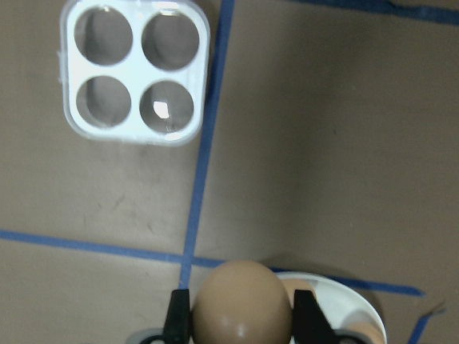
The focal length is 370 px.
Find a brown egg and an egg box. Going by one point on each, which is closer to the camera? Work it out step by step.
Brown egg: pixel (241, 310), depth ≈ 13.1 cm
Egg box: pixel (134, 55), depth ≈ 25.8 cm
Depths: 13.1 < 25.8
Closer: brown egg
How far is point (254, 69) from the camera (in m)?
0.286
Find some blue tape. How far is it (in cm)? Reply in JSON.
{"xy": [221, 54], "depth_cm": 28.3}
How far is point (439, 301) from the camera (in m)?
0.351
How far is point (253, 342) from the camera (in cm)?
12.9
